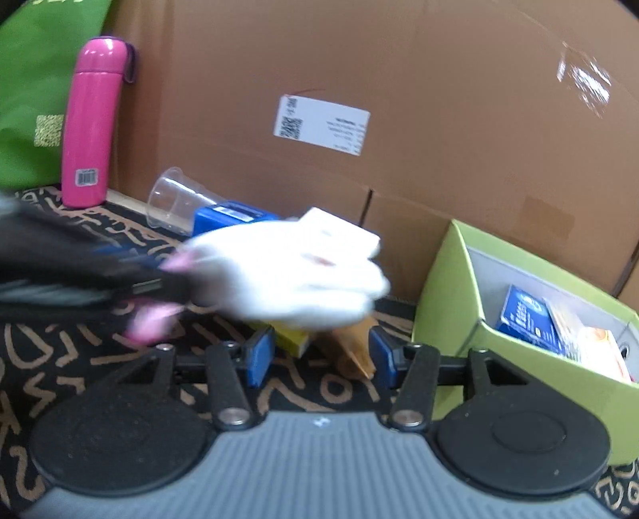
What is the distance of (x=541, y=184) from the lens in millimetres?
197

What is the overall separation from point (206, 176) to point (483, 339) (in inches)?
10.77

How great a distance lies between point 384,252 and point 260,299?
0.156 m

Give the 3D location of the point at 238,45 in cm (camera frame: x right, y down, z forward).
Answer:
(-7.7, -20.0, 20.8)

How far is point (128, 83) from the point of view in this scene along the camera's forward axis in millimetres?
244

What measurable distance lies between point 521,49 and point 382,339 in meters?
0.249

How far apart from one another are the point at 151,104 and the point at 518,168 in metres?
0.367

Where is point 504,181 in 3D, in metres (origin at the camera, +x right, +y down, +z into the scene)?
(0.151, -0.070, 0.207)

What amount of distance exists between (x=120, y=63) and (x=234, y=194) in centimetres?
21.3

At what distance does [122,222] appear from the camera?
261 millimetres

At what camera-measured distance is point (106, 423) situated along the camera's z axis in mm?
45

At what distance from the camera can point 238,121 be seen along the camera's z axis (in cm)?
24.2

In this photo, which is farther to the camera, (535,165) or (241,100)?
(241,100)

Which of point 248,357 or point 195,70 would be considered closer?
point 248,357

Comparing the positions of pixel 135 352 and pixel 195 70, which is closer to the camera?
pixel 135 352

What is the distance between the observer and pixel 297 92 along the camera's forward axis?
21.9cm

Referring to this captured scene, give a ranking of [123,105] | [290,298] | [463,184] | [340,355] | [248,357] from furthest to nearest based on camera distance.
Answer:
1. [123,105]
2. [463,184]
3. [340,355]
4. [290,298]
5. [248,357]

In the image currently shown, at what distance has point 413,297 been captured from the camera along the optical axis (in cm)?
27.1

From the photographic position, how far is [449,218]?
234mm

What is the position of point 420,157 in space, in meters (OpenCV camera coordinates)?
(0.078, -0.086, 0.219)

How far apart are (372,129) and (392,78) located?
0.047m

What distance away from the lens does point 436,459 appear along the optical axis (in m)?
0.046

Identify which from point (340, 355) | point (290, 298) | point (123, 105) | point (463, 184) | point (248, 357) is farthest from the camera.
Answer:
point (123, 105)
